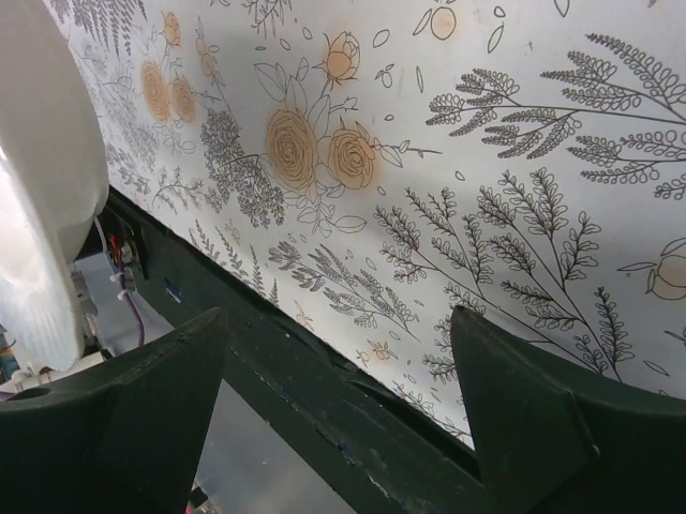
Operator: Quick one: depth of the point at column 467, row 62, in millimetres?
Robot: 130 millimetres.
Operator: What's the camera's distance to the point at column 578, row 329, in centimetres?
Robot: 13.6 centimetres.
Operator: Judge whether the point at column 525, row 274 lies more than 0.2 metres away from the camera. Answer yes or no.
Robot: No.
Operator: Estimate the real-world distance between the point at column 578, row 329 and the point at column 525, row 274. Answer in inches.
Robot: 0.9 inches.
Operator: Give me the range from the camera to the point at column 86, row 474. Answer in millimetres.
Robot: 67 millimetres.
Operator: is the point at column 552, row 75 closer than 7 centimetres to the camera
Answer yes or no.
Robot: No.
